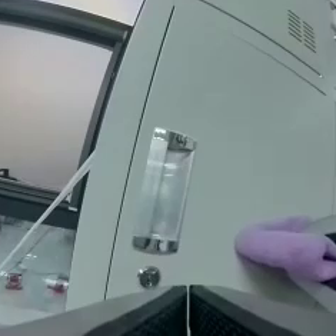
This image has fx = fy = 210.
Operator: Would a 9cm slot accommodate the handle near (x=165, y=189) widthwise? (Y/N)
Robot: Y
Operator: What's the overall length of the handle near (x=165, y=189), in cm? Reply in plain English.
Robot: Somewhere around 10.9cm.
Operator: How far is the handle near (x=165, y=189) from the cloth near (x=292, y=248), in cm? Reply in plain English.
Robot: Looks like 11.7cm.
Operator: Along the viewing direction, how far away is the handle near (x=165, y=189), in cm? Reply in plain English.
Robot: The handle near (x=165, y=189) sits about 18.6cm away.
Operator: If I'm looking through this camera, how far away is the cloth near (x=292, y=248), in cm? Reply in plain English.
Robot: Close to 16.0cm.
